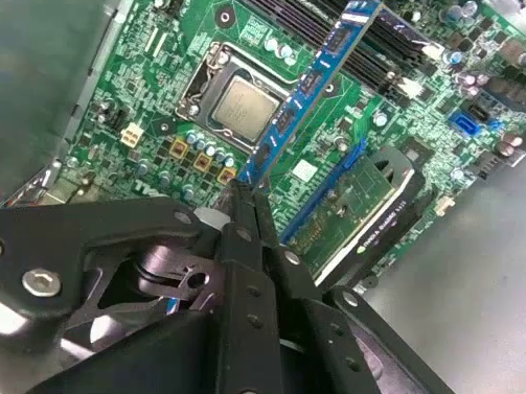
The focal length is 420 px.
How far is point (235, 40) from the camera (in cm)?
24.4
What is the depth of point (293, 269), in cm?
12.6
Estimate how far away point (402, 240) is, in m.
0.299
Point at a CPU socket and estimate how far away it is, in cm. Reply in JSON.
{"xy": [239, 103], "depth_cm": 25.6}
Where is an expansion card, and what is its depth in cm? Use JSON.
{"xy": [355, 211], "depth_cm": 22.9}
